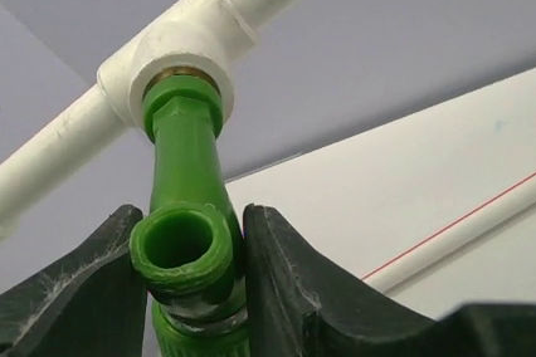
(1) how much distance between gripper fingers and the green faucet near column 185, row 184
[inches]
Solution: 0.7 in
